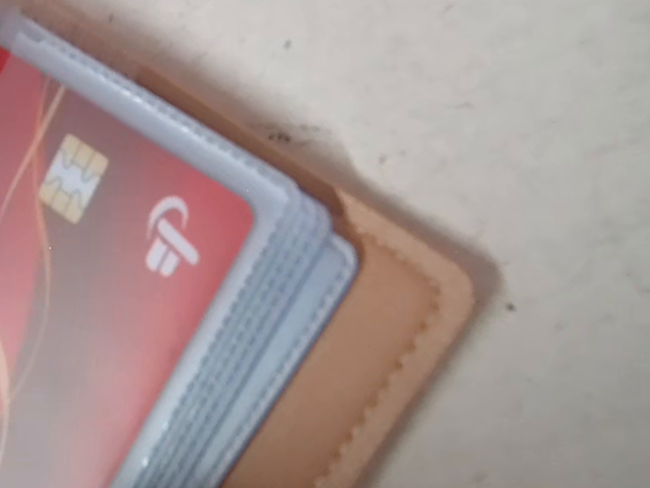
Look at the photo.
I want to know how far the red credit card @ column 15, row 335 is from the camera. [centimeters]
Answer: Roughly 9.6 centimeters.
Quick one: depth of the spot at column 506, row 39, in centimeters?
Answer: It's about 9.9 centimeters away.
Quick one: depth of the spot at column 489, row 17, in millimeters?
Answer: The camera is 99 millimeters from the spot at column 489, row 17.
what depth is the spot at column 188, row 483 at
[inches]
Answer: The depth is 3.9 inches.
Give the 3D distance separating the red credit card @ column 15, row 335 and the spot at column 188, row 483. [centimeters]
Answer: Approximately 3.3 centimeters.
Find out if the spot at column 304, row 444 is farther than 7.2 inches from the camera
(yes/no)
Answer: no
